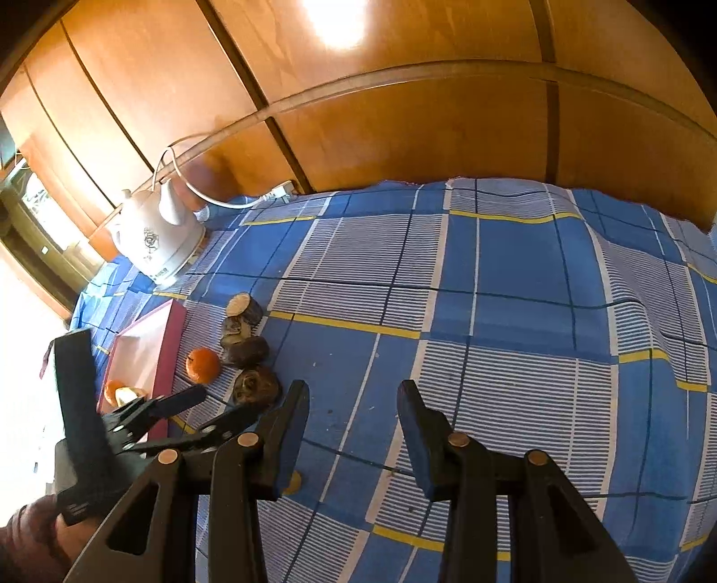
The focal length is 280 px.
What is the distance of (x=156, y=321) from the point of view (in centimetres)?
35.6

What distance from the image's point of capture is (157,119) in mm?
337

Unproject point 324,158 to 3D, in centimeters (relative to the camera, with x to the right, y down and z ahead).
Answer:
(-4.5, -24.0, 37.6)

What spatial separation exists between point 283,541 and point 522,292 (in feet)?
0.946

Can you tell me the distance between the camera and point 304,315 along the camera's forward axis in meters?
0.279

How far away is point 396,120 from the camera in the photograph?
0.291 m

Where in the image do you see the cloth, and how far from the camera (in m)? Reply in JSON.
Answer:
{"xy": [514, 314], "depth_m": 0.203}

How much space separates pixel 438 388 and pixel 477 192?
0.245 metres

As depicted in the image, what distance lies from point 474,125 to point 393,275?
0.225m

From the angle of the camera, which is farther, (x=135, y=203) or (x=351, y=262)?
(x=135, y=203)

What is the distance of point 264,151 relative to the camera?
38.6 cm

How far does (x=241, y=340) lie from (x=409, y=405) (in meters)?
0.199

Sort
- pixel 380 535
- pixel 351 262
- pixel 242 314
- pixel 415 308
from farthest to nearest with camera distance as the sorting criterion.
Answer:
pixel 351 262 > pixel 242 314 > pixel 415 308 > pixel 380 535

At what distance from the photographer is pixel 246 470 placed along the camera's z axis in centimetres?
6.3

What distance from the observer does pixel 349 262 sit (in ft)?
0.983

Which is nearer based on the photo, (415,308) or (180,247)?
(415,308)

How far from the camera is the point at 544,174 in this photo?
0.892ft

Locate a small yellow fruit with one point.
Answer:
[292,483]

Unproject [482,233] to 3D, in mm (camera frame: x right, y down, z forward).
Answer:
(137, -84, 259)
